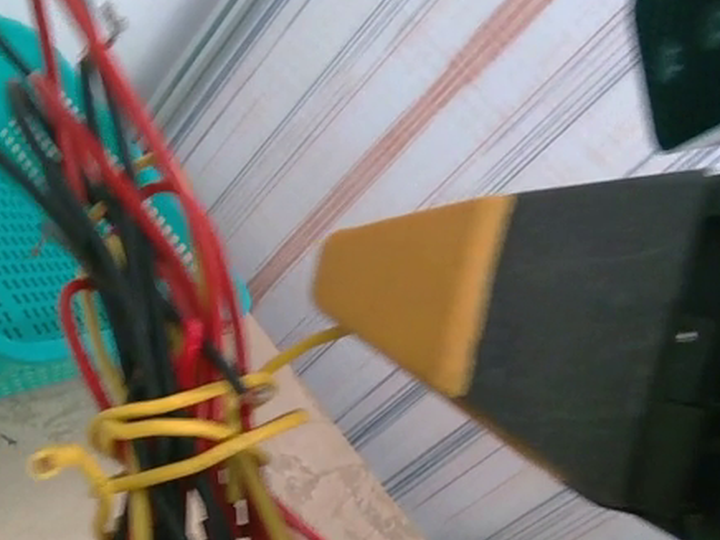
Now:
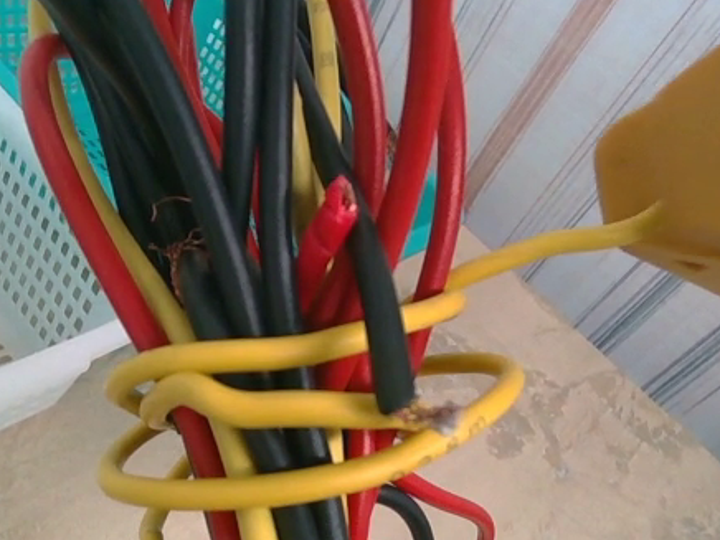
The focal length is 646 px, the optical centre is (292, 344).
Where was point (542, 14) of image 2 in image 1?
[342, 150]
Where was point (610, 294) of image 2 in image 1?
[366, 397]
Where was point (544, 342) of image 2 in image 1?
[305, 431]
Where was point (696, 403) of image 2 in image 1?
[422, 501]
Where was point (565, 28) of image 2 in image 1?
[358, 167]
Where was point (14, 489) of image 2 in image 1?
out of view
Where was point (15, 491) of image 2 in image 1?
out of view
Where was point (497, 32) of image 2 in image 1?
[305, 154]
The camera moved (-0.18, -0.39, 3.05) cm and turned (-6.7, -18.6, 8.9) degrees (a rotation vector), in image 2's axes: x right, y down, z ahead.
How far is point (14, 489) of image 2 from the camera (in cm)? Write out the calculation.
Match in image 1: out of view, so can't triangulate
Estimated depth ≈ 33.6 cm
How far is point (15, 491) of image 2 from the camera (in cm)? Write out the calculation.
Match in image 1: out of view, so can't triangulate
Estimated depth ≈ 33.5 cm
